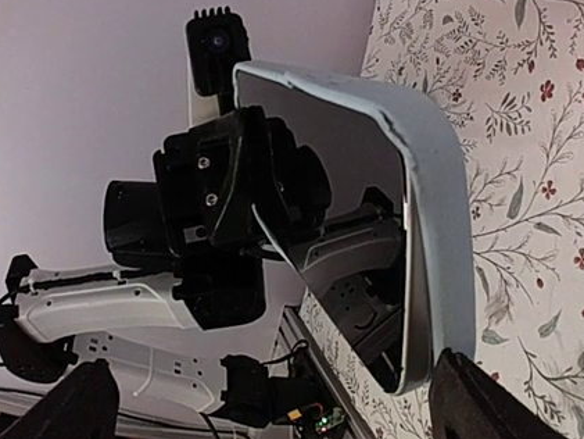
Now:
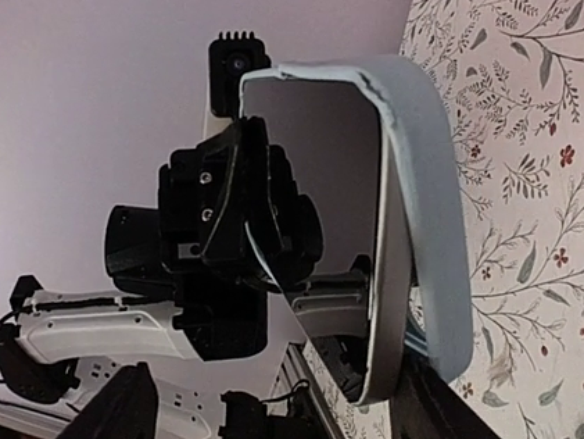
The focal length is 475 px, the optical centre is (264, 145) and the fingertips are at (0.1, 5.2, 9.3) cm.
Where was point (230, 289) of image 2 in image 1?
[230, 257]
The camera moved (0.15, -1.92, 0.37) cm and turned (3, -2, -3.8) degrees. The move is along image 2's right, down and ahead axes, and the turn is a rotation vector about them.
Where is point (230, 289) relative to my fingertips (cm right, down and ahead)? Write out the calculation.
Same point in image 1: (230, 257)
Lens distortion: too large to triangulate
Estimated depth ~ 34.6 cm
Right of the camera ~ -2.5 cm
Down from the camera ~ 10.8 cm
Offset = (right, down, depth) - fingertips = (-2.5, 10.8, 34.6) - (0.1, 5.2, 9.3) = (-2.6, 5.6, 25.3) cm
Between the fingers? no
